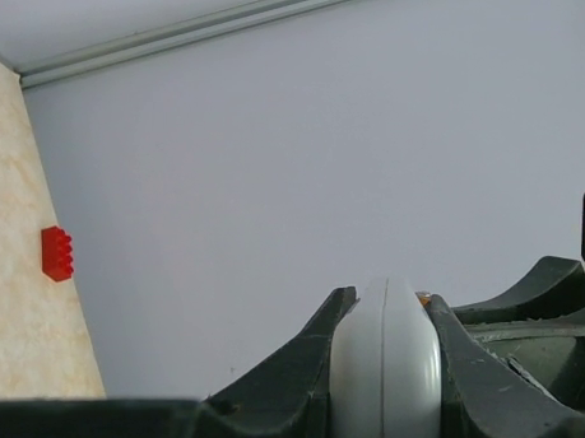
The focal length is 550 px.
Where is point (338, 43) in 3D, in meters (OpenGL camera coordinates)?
(0.076, 0.282, -0.893)

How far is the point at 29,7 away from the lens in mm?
783

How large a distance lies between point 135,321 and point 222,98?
0.360m

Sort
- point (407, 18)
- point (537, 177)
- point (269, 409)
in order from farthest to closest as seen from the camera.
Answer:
point (407, 18) → point (537, 177) → point (269, 409)

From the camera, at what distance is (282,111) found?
0.881 metres

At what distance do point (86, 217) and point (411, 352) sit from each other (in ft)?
2.814

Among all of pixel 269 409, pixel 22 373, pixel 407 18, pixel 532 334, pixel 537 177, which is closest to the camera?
pixel 269 409

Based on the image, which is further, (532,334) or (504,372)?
(532,334)

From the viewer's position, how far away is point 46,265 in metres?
0.735

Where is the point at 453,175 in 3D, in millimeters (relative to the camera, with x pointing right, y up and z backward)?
(252, 69, -839)

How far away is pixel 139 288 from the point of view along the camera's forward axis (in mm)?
851

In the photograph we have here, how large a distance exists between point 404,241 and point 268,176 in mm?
231

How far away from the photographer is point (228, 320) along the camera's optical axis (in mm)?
832

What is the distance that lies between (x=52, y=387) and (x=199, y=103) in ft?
1.489

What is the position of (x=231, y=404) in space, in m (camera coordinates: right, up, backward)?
(-0.008, -0.026, -0.078)

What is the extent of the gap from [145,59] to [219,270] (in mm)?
354

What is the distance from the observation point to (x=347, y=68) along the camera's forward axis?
2.901ft

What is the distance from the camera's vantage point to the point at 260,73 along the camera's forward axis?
35.21 inches

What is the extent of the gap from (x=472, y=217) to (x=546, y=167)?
148mm

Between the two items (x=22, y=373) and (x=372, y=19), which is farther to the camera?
(x=372, y=19)

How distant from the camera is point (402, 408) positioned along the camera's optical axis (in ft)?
0.247

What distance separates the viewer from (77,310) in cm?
77.5
